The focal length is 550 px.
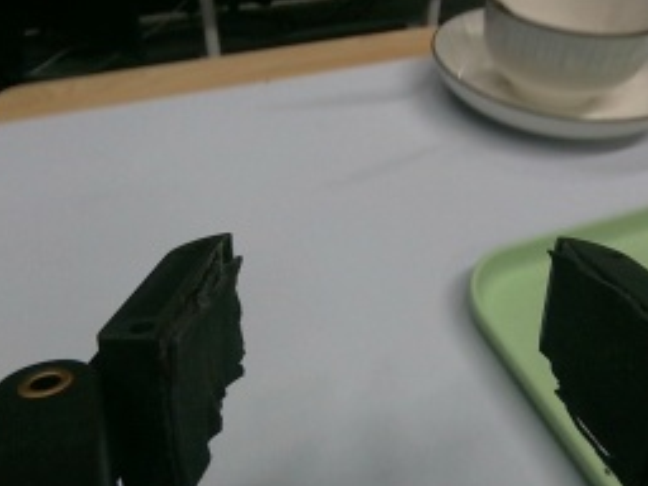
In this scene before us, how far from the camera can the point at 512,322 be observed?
242mm

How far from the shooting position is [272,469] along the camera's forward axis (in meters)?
0.199

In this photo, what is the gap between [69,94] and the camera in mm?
442

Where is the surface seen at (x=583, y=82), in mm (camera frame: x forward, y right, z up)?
(335, 160, 99)

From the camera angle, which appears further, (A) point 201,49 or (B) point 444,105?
(A) point 201,49

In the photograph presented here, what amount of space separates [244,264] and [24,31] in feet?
6.780

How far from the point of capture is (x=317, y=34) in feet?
6.584

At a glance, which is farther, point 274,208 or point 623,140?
point 623,140

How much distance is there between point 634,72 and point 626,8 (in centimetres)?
6.2

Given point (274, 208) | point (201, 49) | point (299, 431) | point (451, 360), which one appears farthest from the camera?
point (201, 49)

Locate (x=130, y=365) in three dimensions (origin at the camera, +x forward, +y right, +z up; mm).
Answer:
(71, -25, -16)

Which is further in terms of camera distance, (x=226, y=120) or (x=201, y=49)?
(x=201, y=49)

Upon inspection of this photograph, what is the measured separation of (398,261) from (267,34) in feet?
6.231

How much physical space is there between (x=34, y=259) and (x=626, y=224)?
30.5 centimetres

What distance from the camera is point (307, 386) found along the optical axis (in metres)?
0.225

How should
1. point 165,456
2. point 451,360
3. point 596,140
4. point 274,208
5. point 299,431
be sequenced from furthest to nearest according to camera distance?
point 596,140 → point 274,208 → point 451,360 → point 299,431 → point 165,456

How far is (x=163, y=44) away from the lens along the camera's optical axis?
1.939 metres

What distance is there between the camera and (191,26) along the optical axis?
6.760 ft

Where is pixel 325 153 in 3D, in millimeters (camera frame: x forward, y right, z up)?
(349, 1, 56)

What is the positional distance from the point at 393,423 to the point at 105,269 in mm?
160

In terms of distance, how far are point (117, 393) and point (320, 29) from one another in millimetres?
2130

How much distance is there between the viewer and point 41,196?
0.317 metres

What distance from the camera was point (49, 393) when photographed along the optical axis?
2.61 inches
